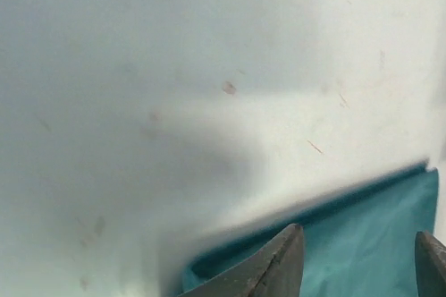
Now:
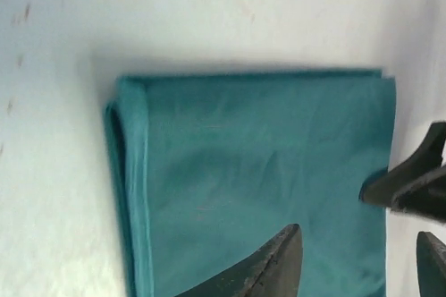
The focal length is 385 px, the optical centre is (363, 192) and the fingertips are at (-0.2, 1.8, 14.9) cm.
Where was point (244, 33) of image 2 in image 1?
[311, 169]
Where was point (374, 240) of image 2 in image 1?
out of view
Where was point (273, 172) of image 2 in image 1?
out of view
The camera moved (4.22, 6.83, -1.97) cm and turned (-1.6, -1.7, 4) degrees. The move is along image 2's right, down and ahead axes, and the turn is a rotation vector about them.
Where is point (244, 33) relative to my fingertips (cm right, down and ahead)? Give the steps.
Match in image 1: (311, 169)
Lens distortion: small
Corrected for the turn = (311, 169) rotated by (1.6, 1.7, -4) degrees = (321, 162)
Shift in y = 162 - 33 = 129 px
Pixels from centre = 162 - 192 = -30 px
Depth = (focal length * move down - pixels from centre * move ahead) / shift = (385 * 6.83 - (-30) * (-1.97)) / 129 = (2629.55 - 59.1) / 129 = 2570.45 / 129 = 19.9 cm
Right of the camera = (x - centre x) * depth / focal length = (244 - 363) * 19.9 / 385 = -6.2 cm
Down from the camera = (y - centre y) * depth / focal length = (33 - 192) * 19.9 / 385 = -8.2 cm
From the fingertips = (right, down, depth) - fingertips = (-6.2, -8.2, 19.9) - (-0.2, 1.8, 14.9) = (-6.0, -10.0, 5.0) cm
Between the fingers? no
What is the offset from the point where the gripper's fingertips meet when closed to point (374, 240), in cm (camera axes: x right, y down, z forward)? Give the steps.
Match in image 1: out of view, so can't triangulate
Depth ~ 38.5 cm
Right of the camera = (x - centre x) * depth / focal length = (374 - 363) * 38.5 / 385 = 1.1 cm
Down from the camera = (y - centre y) * depth / focal length = (240 - 192) * 38.5 / 385 = 4.8 cm
From the fingertips = (right, down, depth) - fingertips = (1.1, 4.8, 38.5) - (-0.2, 1.8, 14.9) = (1.3, 3.0, 23.6) cm
Between the fingers? no
